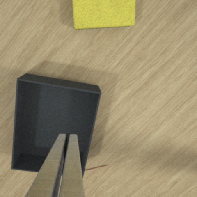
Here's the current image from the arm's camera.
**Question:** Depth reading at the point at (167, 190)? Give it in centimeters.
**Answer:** 44.9 centimetres

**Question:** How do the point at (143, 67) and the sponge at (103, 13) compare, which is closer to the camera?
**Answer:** the sponge at (103, 13)

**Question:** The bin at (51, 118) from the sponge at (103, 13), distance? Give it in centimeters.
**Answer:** 22.0 centimetres

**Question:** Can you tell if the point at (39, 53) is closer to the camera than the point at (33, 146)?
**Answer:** yes

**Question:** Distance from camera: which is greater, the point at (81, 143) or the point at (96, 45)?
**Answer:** the point at (81, 143)

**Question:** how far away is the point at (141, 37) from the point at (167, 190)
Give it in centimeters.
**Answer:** 37.5 centimetres

